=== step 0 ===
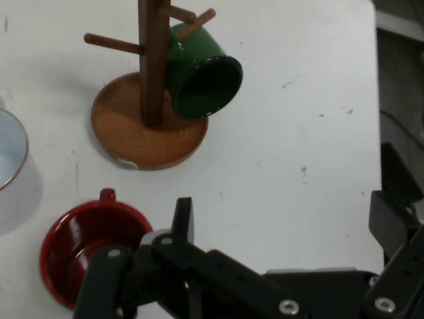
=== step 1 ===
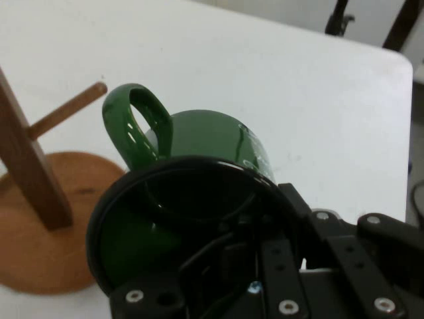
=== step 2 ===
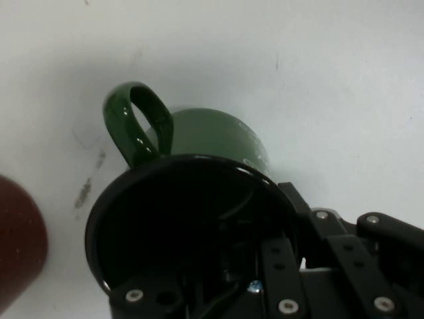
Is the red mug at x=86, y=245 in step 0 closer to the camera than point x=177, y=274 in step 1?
No.

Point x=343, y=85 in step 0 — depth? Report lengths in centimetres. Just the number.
61.7

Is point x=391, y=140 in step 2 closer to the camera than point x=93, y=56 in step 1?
Yes.

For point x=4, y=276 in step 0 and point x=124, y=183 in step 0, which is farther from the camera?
point x=124, y=183 in step 0

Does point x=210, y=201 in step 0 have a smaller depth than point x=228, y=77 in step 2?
No.

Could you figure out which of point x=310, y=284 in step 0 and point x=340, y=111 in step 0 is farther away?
point x=340, y=111 in step 0

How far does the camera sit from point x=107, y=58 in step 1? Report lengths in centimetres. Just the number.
51.8

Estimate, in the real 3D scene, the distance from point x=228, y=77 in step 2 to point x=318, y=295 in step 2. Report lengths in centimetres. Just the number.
15.4

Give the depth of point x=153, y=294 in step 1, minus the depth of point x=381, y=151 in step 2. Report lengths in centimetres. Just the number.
-13.0

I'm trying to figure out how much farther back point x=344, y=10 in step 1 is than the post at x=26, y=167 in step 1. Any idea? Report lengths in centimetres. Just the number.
48.8

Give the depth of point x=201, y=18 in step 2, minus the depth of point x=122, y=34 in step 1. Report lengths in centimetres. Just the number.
-32.2

